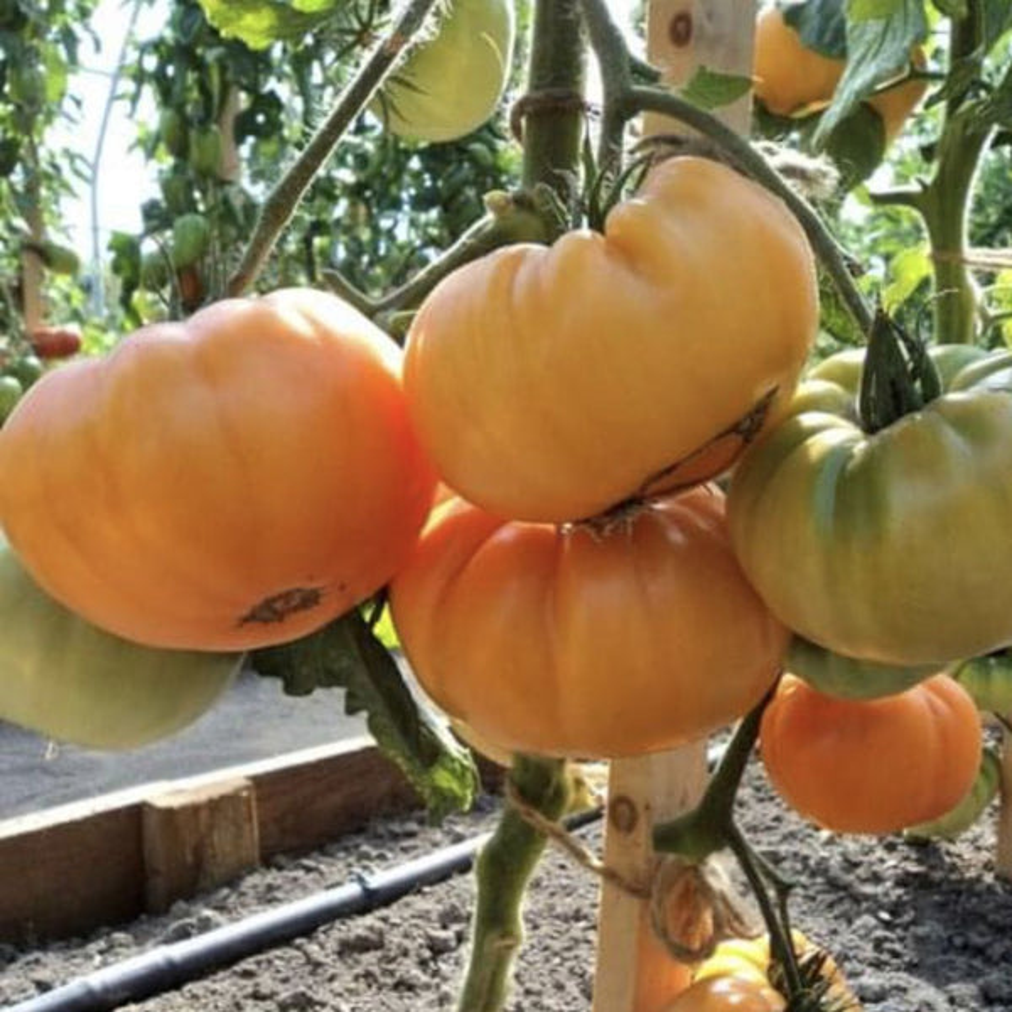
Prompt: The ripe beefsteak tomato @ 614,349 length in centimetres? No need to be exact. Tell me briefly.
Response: Roughly 11 cm.

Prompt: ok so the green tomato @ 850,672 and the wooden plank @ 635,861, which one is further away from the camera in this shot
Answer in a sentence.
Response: I think the wooden plank.

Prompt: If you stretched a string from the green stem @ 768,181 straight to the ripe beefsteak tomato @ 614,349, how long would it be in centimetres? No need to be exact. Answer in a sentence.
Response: That's roughly 9 cm.

